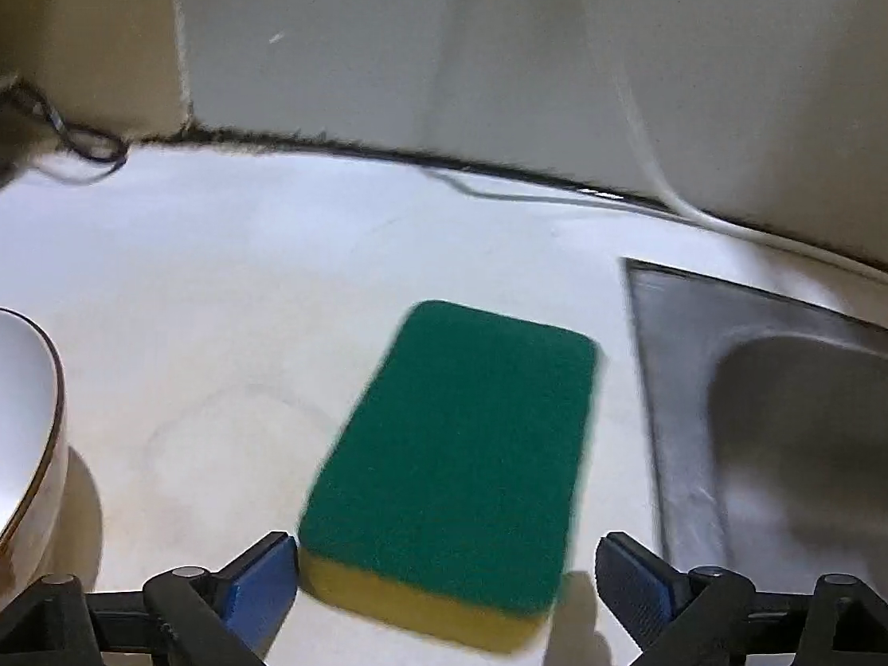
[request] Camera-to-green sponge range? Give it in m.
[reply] around 0.145 metres
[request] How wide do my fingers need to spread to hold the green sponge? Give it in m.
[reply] around 0.063 metres
